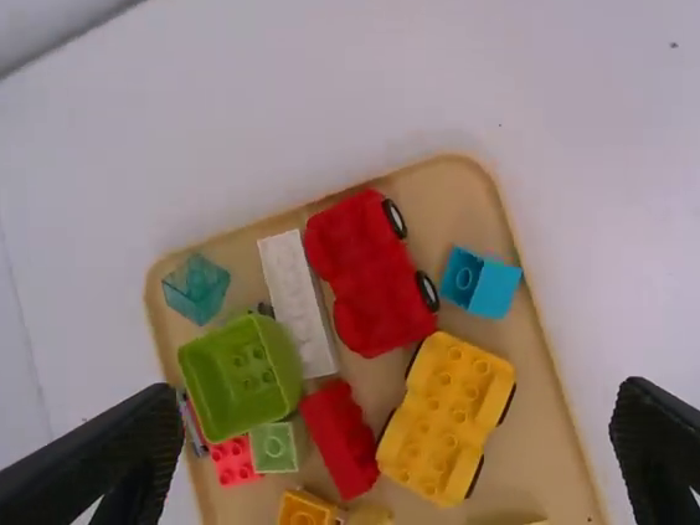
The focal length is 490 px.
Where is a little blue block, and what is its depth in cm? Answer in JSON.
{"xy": [479, 283], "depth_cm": 27.1}
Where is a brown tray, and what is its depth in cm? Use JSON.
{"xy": [535, 475], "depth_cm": 29.1}
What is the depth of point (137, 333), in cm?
37.7
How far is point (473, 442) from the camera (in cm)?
27.6
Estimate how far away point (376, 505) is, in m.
0.319
